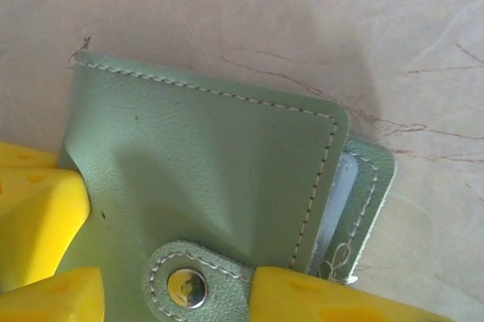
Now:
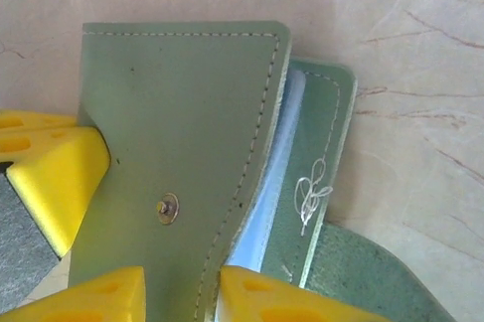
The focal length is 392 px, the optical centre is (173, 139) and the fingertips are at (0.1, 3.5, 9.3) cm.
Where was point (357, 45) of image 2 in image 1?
[395, 76]
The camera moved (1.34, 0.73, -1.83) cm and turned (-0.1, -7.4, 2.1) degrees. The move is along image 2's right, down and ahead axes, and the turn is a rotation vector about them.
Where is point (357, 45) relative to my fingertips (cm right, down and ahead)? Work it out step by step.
In image 1: (395, 76)
Lens distortion: small
Without the rotation = (395, 76) rotated by (0.1, 7.4, -2.1) degrees = (465, 60)
Shift in x = 465 − 357 = 108 px
Pixels from centre = 465 − 173 = 292 px
Depth = (focal length × move right − pixels from centre × move ahead) ÷ shift = (392 × 1.34 − 292 × (-1.83)) ÷ 108 = (525.28 − (-534.36)) ÷ 108 = 1059.64 ÷ 108 = 9.8 cm
Right of the camera = (x − centre x) × depth ÷ focal length = (357 − 173) × 9.8 ÷ 392 = 4.6 cm
Down from the camera = (y − centre y) × depth ÷ focal length = (45 − 139) × 9.8 ÷ 392 = -2.4 cm
From the fingertips = (right, down, depth) − fingertips = (4.6, -2.4, 9.8) − (0.1, 3.5, 9.3) = (4.5, -5.9, 0.5) cm
Between the fingers? no
